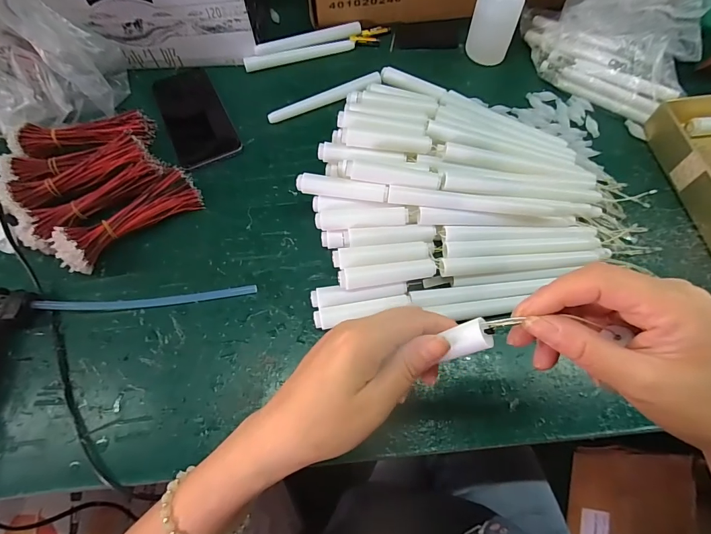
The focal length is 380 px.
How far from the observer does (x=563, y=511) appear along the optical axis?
1.552 feet

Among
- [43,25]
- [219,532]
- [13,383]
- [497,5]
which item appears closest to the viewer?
[219,532]

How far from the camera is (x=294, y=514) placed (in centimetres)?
86.9

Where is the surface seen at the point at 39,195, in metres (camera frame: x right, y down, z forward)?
(-0.319, -0.072, 0.380)

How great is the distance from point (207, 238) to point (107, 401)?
0.570ft

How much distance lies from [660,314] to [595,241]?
0.221 meters

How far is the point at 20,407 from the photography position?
33.3 centimetres

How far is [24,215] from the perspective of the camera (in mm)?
370

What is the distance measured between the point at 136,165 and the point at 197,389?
0.247m

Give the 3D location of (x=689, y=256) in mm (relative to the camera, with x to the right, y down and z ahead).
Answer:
(331, -10, 371)

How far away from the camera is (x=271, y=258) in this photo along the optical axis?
38.5 centimetres

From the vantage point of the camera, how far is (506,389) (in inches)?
12.72

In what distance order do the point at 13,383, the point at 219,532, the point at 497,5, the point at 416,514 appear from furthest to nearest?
the point at 416,514
the point at 497,5
the point at 13,383
the point at 219,532

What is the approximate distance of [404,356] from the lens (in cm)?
20.5

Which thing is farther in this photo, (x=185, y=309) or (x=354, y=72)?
(x=354, y=72)

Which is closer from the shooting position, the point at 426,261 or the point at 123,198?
the point at 426,261

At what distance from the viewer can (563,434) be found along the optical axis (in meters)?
0.309

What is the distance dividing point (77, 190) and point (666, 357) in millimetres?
506

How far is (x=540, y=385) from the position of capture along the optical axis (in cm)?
32.6

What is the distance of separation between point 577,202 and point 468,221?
0.103m

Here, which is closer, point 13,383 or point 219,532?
point 219,532

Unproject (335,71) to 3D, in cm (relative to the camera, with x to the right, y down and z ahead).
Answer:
(-2.6, -25.7, 49.4)

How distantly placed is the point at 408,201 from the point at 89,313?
1.072 ft
